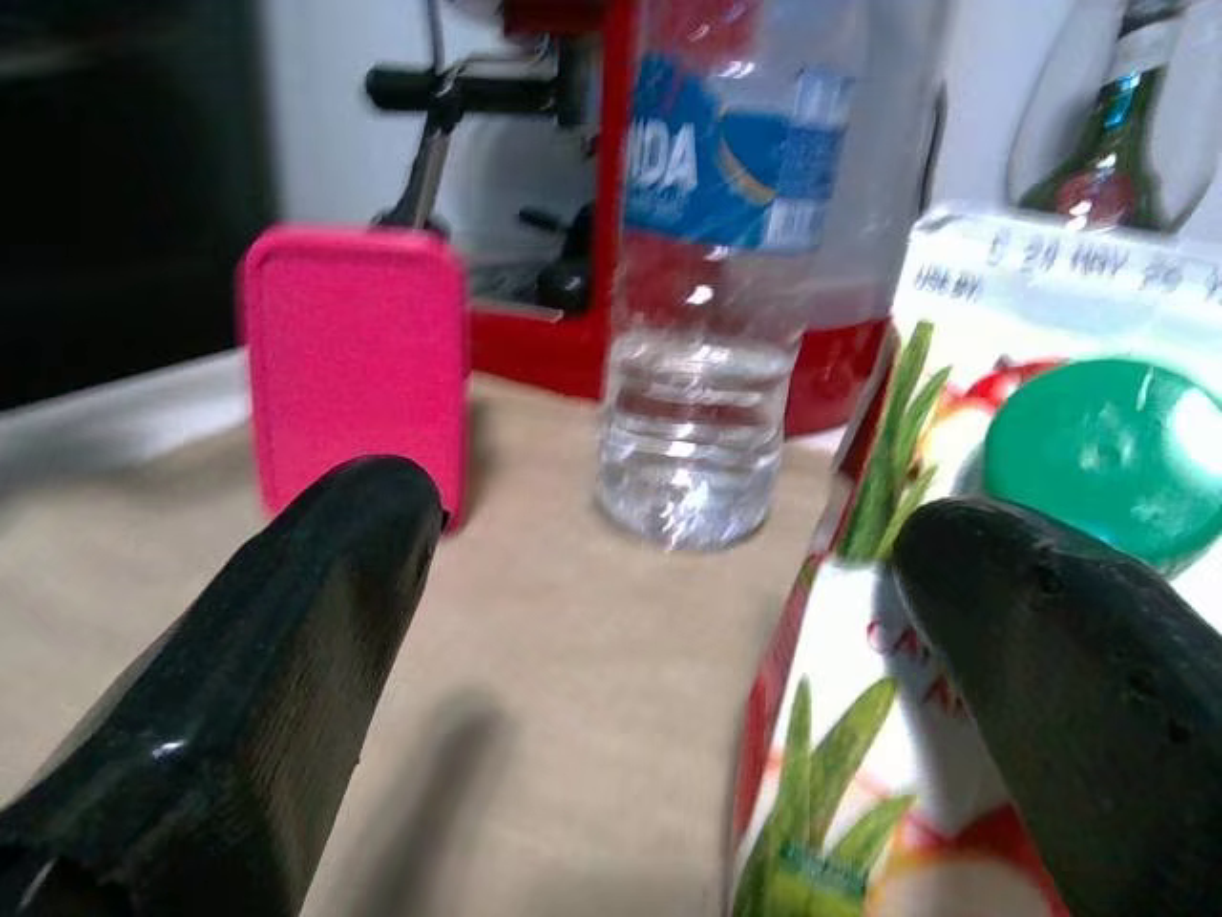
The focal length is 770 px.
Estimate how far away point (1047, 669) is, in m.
0.073
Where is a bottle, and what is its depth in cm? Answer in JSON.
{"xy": [745, 81], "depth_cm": 19.8}
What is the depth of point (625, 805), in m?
0.151
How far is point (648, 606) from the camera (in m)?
0.218
